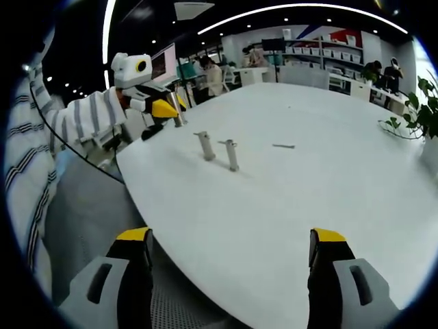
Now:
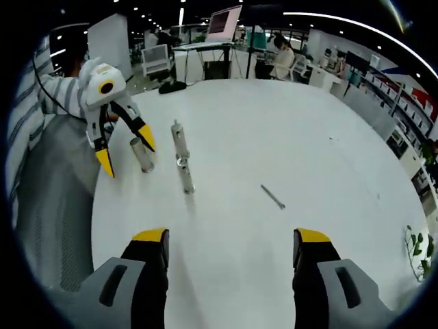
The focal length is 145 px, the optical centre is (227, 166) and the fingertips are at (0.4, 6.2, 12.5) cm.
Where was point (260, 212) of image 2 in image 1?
[286, 155]
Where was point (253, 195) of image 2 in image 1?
[274, 151]
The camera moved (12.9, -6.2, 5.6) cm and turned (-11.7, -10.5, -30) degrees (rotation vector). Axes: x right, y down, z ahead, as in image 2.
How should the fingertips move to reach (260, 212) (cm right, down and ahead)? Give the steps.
In image 1: (286, 155)
Lens distortion: small
Corrected for the turn = (286, 155) rotated by (11.7, 10.5, 30) degrees = (325, 166)
Shift in x = 325 - 260 = 65 px
Pixels from centre = 325 - 227 = 98 px
Depth = (focal length × move right - pixels from centre × move ahead) / shift = (145 × 12.9 - 98 × 5.6) / 65 = (1870.5 - 548.8) / 65 = 1321.7 / 65 = 20.3 cm
Right of the camera ≈ 5.0 cm
Down from the camera ≈ 6.8 cm
From the fingertips = (right, down, depth) - fingertips = (5.0, 6.8, 20.3) - (0.4, 6.2, 12.5) = (4.6, 0.6, 7.8) cm
Between the fingers? no
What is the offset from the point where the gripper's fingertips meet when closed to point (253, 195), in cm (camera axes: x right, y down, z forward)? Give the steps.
In image 1: (274, 151)
Lens distortion: small
Corrected for the turn = (274, 151) rotated by (11.7, 10.5, 30) degrees = (316, 155)
Shift in x = 316 - 253 = 63 px
Pixels from centre = 316 - 227 = 89 px
Depth = (focal length × move right - pixels from centre × move ahead) / shift = (145 × 12.9 - 89 × 5.6) / 63 = (1870.5 - 498.4) / 63 = 1372.1 / 63 = 21.8 cm
Right of the camera ≈ 4.1 cm
Down from the camera ≈ 4.3 cm
From the fingertips = (right, down, depth) - fingertips = (4.1, 4.3, 21.8) - (0.4, 6.2, 12.5) = (3.7, -1.9, 9.3) cm
Between the fingers? no
